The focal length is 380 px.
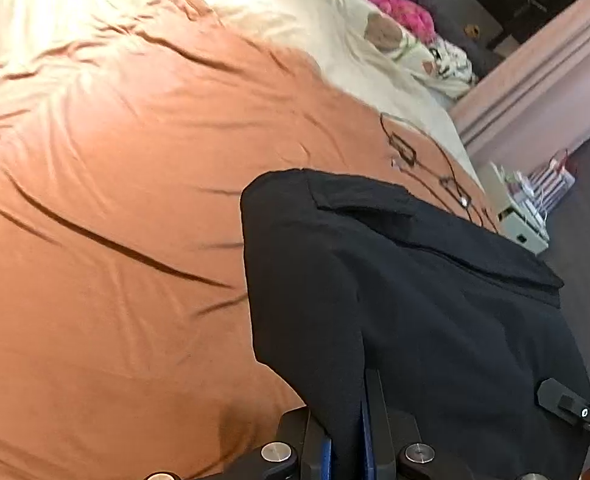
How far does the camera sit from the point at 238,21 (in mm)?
804

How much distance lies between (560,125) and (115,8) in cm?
199.1

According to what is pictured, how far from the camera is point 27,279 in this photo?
11.12 inches

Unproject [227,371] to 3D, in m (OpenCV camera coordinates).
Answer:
(-0.066, 0.122, 0.334)

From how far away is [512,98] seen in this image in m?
1.487

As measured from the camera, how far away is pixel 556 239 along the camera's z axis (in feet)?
5.430

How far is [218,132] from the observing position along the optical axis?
0.571m

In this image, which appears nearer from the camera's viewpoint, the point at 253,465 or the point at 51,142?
the point at 253,465

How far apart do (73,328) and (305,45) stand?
34.13 inches

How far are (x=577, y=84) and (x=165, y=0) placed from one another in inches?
71.41

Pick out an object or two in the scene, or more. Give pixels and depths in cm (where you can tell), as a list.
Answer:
- cable (413, 161)
- orange sheet (97, 254): 33.4 cm
- black pants (401, 297)

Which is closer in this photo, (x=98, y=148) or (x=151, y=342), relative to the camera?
(x=151, y=342)

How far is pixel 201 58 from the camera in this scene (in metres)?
0.646

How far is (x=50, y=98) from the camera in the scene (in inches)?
16.70

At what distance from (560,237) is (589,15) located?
1198 millimetres

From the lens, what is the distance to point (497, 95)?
4.859 ft

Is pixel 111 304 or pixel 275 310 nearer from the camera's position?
pixel 275 310

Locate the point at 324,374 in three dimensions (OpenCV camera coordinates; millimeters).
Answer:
(8, 37, 97)
